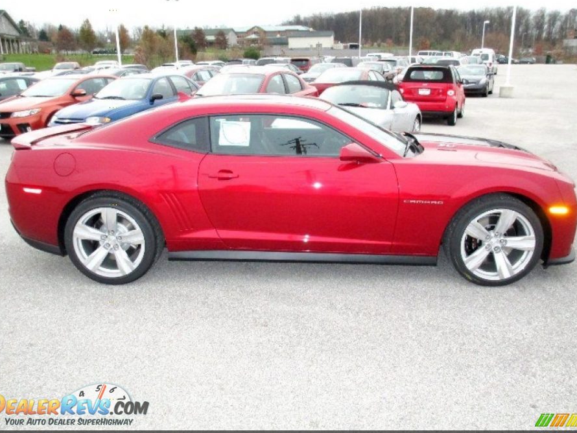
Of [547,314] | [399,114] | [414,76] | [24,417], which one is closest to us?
[24,417]

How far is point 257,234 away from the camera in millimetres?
4234

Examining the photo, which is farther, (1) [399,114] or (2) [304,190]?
(1) [399,114]

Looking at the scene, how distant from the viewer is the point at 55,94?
12.5 meters

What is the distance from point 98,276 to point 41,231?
2.06ft

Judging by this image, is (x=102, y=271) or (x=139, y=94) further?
(x=139, y=94)

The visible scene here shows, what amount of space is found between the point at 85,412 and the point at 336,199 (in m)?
2.29

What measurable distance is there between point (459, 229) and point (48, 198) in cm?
341

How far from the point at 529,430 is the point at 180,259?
2857 millimetres

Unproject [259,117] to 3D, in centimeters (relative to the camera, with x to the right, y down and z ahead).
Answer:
(-24, -84, 430)

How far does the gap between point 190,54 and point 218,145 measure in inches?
2102

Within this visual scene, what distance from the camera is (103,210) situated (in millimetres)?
4277

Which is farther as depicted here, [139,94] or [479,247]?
[139,94]

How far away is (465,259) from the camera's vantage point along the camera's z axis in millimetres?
4200

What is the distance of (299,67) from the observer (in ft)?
104

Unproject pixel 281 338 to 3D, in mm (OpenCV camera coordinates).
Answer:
(-46, 833, 3524)

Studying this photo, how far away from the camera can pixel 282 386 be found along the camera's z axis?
3008 millimetres

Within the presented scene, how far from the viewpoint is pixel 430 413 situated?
2.76 m

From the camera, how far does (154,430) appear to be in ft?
8.86

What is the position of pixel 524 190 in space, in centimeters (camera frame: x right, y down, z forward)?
(188, -21, 407)

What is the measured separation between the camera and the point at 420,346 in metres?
3.40

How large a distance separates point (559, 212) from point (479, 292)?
35.5 inches

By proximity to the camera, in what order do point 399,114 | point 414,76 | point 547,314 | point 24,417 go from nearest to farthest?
point 24,417 → point 547,314 → point 399,114 → point 414,76
